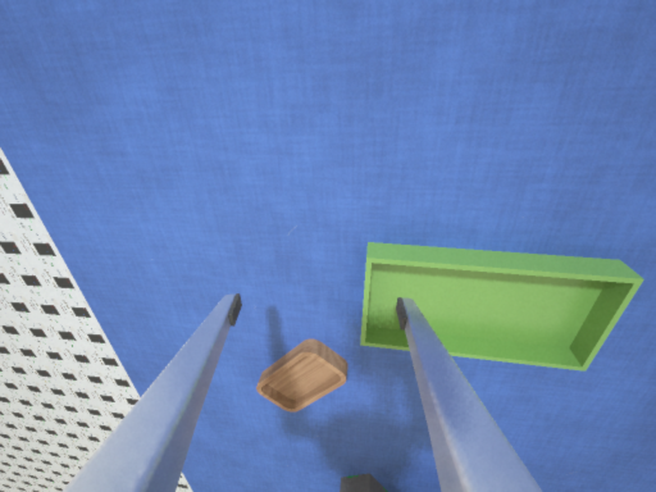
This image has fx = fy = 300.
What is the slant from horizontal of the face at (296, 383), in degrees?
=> 0
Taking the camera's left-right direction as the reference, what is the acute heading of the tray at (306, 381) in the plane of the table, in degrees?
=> 49
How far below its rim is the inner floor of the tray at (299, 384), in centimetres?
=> 0.8
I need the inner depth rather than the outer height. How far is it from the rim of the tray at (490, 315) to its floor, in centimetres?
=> 1.3
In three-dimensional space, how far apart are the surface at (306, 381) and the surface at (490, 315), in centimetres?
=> 13.6
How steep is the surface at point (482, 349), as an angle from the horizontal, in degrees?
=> 89
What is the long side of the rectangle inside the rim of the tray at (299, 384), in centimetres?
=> 6.2
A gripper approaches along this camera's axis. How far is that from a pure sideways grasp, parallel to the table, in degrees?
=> 59
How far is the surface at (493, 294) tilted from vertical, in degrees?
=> 90
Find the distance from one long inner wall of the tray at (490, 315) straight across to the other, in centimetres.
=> 5.7
